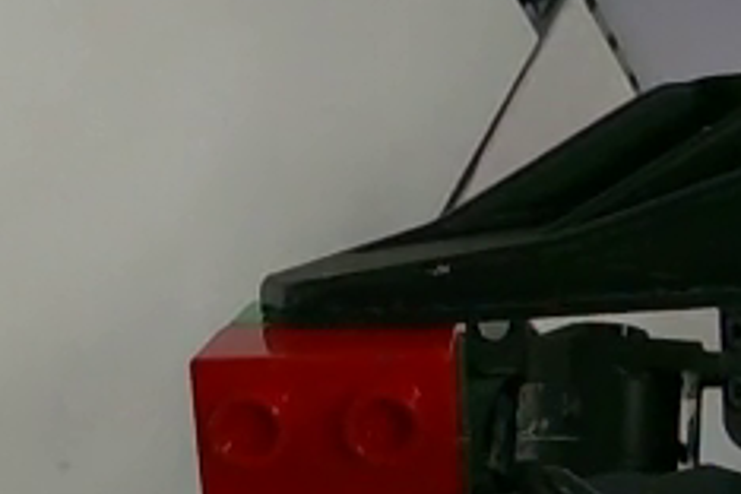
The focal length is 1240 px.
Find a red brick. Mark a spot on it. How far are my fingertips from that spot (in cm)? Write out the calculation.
Where the fingertips would meet: pixel (227, 490), depth: about 14.9 cm
Red brick: pixel (334, 463), depth: about 14.9 cm
Ahead = object depth - fingertip depth = 14.9 - 14.9 = 0.0 cm
Right of the fingertips: about 1.3 cm
Down from the fingertips: about -0.3 cm
Straight-line distance = sqrt(ahead^2 + right^2 + down^2) = sqrt(0.0^2 + 1.3^2 + (-0.3)^2) = 1.3 cm
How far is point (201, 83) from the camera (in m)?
0.50
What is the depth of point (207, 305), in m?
0.49
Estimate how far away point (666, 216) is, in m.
0.14
